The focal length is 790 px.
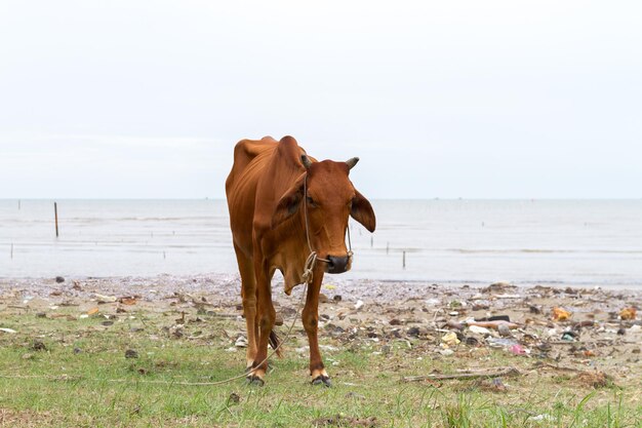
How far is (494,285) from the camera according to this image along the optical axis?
1922 cm

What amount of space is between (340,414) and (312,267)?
169cm

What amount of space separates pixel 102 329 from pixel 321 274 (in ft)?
15.6

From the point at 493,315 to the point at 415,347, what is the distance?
412cm

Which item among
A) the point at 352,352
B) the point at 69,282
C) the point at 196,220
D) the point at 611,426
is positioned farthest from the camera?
the point at 196,220

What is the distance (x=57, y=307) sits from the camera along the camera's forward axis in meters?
13.7

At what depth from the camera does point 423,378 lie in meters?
7.47

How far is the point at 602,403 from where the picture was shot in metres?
6.69

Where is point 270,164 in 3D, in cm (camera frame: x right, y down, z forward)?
(-49, -47, 759)

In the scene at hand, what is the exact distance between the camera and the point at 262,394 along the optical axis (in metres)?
6.38

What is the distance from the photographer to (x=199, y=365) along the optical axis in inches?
325

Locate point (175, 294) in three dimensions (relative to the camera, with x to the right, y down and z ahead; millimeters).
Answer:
(-2963, 1633, 16188)

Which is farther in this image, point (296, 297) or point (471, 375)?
point (296, 297)

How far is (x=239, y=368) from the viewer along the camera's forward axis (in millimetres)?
8195

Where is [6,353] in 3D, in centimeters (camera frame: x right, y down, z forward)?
(-333, 148, 840)

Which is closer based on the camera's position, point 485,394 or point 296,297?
point 485,394

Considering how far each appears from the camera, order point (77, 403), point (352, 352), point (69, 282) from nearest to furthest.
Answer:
point (77, 403) < point (352, 352) < point (69, 282)

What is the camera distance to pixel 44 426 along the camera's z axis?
15.5ft

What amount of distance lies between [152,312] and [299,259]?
259 inches

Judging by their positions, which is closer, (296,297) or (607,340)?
(607,340)

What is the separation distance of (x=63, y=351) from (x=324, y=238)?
3.88m

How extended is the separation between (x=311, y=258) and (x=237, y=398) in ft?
4.46

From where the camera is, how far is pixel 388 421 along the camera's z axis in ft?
16.4
